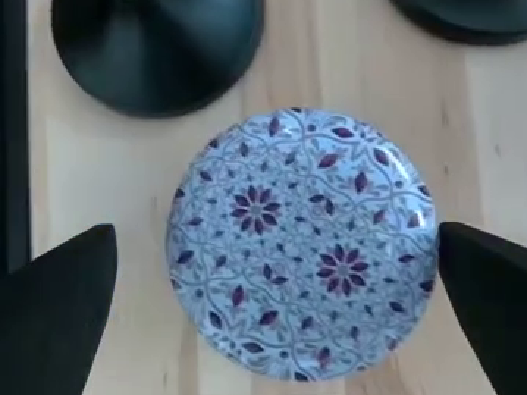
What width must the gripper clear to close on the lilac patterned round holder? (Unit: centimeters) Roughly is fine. 6 cm
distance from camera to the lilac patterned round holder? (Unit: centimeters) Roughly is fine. 10 cm
